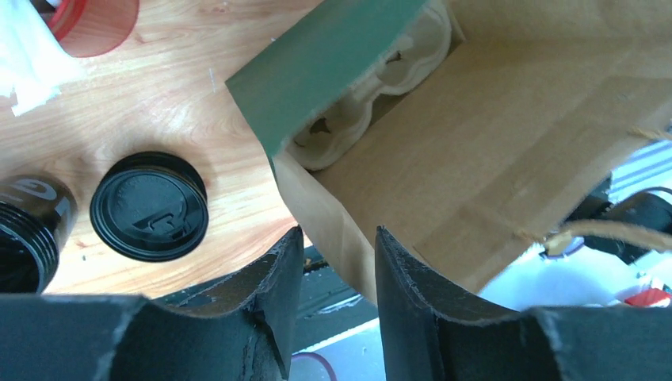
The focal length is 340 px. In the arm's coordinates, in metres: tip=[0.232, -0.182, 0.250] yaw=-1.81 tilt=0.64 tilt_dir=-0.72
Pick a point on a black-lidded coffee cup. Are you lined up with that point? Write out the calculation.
Black-lidded coffee cup: pixel (38, 205)
Where the gripper would land if lowered vertically: (265, 140)
Gap right in the image ≈ -0.178 m
Gap up in the image ≈ -0.028 m
Image right, in the arm's axes = (cos(yaw), sin(yaw)) = (cos(-1.81), sin(-1.81)) = (-0.237, -0.972)
Image up, in the arm's axes = (-sin(yaw), cos(yaw)) = (0.972, -0.237)
Move = gap right × image right + gap up × image up = -0.178 × (-0.237, -0.972) + (-0.028) × (0.972, -0.237) = (0.015, 0.180) m
Goal = tip + move = (0.232, -0.182) + (0.015, 0.180) = (0.247, -0.002) m
Distance to move = √(0.015² + 0.180²) = 0.181 m
Lined up (within 0.02 m)? 0.181 ≥ 0.02, so no
